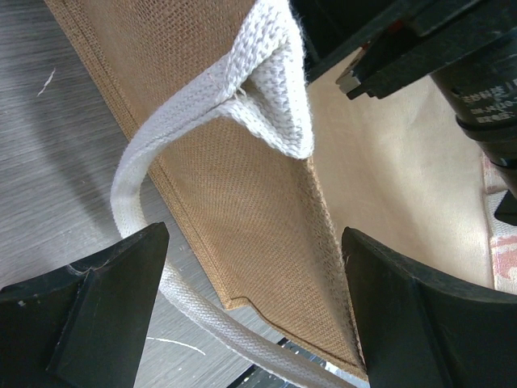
(1) Fingertips: closer than 4 cm to the cream strap handle @ (270,89)?
Solution: No
